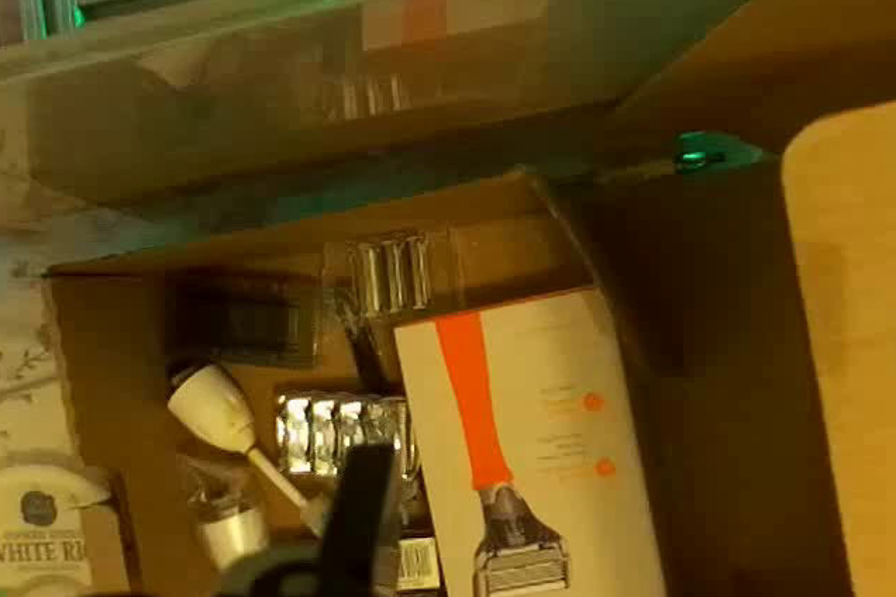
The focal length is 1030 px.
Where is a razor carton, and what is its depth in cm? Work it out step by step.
Pixel: (536, 483)
Edges: (432, 522), (644, 480)
Apparent size = sqrt((644 - 432)^2 + (522 - 480)^2) = 216 px
True size ≈ 10.9 cm
Depth = focal length * true size / apparent size = 1030 * 10.9 / 216 = 52.0 cm
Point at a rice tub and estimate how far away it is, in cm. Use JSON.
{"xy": [14, 570], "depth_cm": 60.4}
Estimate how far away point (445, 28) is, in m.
0.286
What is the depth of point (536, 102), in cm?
39.0
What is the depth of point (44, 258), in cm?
61.0
